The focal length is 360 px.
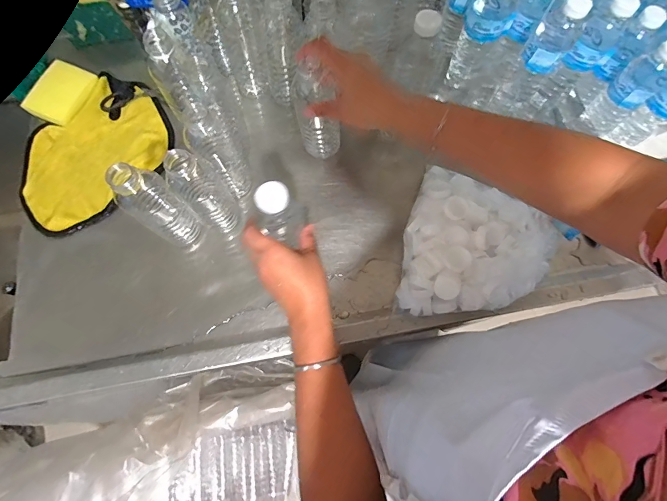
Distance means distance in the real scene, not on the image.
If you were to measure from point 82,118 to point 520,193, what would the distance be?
643 mm

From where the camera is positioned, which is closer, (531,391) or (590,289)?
(531,391)

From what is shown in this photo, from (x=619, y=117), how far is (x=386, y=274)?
46.0cm

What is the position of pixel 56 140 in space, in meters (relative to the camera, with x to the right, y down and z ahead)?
(-0.430, -0.171, 0.561)

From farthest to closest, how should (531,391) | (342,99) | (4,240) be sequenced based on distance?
(4,240) > (342,99) > (531,391)

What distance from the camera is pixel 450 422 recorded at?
0.819 feet

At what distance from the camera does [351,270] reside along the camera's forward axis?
518 millimetres

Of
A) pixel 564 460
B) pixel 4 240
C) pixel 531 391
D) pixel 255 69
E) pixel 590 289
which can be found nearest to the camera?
pixel 564 460

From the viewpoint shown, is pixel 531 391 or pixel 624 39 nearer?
pixel 531 391

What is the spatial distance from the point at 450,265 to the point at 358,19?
0.345 m

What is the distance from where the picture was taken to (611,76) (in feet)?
1.815

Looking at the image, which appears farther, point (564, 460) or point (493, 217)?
point (493, 217)

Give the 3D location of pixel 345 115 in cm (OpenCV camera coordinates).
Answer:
(1.4, -15.4, 41.3)

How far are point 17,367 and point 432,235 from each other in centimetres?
56.5

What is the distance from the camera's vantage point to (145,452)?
0.570m

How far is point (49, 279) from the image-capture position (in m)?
0.498

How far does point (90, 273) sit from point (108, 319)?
74 millimetres

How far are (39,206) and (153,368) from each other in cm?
30.3

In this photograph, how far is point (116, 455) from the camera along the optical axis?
0.579 m

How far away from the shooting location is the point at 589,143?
12.42 inches

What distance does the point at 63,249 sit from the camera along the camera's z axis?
1.698ft

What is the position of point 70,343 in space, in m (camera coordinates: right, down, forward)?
(-0.342, 0.121, 0.470)

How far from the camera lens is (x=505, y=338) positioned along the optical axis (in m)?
0.330
